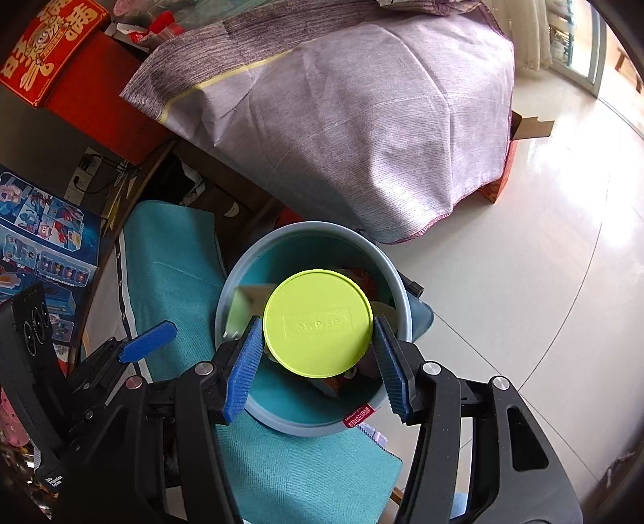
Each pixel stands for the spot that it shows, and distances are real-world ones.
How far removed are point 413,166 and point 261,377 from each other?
12.65 inches

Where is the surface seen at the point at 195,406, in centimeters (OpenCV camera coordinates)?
(-3.6, 4.3, 5.6)

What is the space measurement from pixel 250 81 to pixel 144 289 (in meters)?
0.399

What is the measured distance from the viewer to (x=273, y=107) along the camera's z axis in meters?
0.302

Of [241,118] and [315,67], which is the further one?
[241,118]

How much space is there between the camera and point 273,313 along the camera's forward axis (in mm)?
119

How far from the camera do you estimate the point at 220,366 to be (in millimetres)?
79

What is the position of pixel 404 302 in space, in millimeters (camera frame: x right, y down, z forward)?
(75, 38, 204)

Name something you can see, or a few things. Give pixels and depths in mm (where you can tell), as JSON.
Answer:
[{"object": "round lime-green lid", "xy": [318, 323], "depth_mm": 117}, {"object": "toy box", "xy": [36, 250]}, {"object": "bin", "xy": [282, 419], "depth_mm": 225}, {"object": "carton", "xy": [238, 310], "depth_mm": 298}]

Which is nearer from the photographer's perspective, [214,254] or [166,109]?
[166,109]

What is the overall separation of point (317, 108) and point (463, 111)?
0.182m

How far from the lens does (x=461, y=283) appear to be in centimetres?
55.7

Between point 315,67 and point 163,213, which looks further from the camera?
point 163,213

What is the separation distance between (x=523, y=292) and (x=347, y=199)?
557 millimetres

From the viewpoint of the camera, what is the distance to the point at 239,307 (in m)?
0.300

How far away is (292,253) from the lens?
31.9cm

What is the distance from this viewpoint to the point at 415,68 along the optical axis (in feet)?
0.719

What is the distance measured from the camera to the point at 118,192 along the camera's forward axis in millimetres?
524
